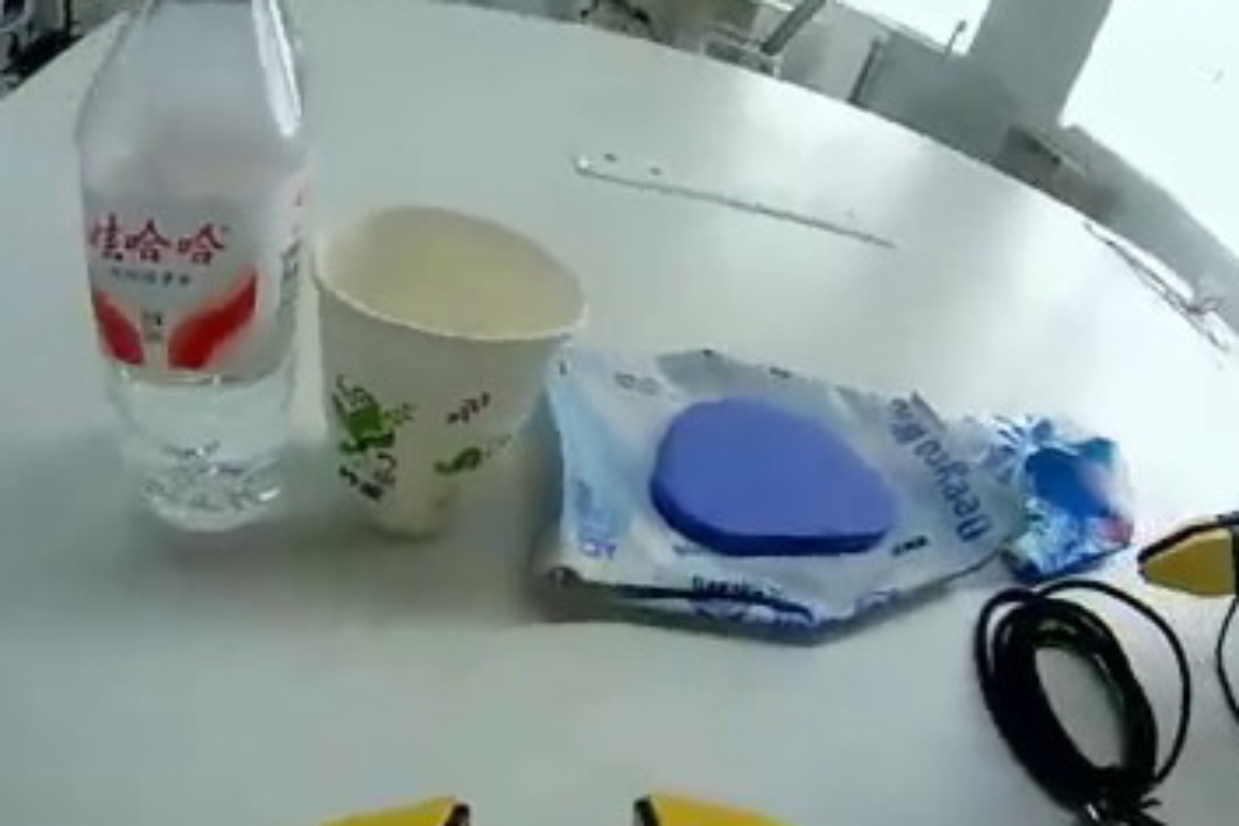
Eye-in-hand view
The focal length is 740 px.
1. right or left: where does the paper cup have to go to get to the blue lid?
right
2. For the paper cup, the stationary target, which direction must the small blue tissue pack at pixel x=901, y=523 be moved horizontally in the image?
left
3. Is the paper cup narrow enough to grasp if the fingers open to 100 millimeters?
yep
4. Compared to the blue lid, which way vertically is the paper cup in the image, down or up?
up
